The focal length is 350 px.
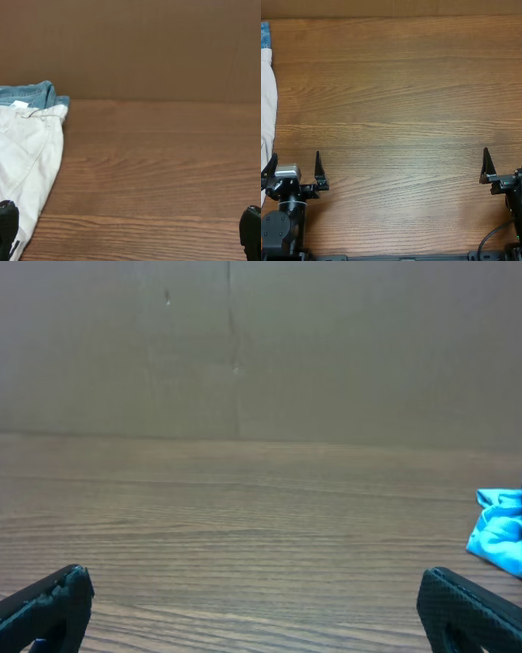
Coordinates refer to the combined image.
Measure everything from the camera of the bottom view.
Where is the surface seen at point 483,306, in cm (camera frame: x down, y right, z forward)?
(-21.6, 31.9, 50.5)

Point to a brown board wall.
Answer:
(236,348)

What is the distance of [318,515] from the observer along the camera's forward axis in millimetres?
437

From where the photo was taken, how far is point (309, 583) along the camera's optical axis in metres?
0.338

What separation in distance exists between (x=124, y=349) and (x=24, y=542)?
0.348 metres

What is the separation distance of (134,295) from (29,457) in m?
0.329

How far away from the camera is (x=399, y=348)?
1.787 ft

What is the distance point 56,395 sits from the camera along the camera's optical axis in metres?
0.653

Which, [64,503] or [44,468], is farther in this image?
[44,468]

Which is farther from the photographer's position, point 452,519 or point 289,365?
point 289,365

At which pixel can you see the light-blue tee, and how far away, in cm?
[497,533], 36.6 cm

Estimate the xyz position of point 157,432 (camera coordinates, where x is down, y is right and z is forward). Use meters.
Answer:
(-0.046, -0.195, 0.660)

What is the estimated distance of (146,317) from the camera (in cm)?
56.9

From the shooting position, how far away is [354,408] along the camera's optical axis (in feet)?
1.952

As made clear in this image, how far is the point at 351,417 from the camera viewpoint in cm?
60.2

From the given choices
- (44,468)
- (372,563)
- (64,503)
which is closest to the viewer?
(372,563)

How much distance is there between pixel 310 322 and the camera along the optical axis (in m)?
0.545

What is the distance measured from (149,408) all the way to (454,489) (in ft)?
1.677

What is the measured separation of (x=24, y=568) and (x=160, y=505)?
0.162 meters
